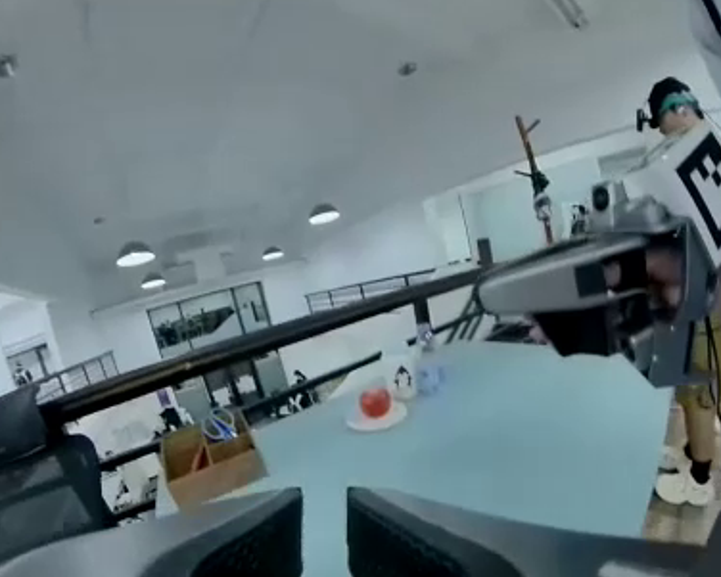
Q1. Guess how far the surface at 219,478 is from the lens. (in metres) Answer in JSON.
A1. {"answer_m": 0.466}

Q2. Measure how far the surface at 219,478 and the surface at 108,209 are from each other. (in metres) Answer in JSON.
A2. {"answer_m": 5.574}

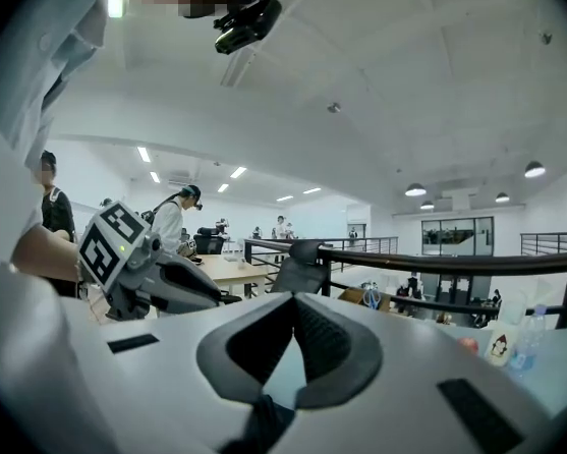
Q3. Guess how far the surface at 438,180 is from the lens. (in metres) Answer in JSON.
A3. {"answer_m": 4.308}

Q4. Measure how far the surface at 280,286 and the surface at 286,78 are from each other. (in metres) Answer in JSON.
A4. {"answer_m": 3.011}

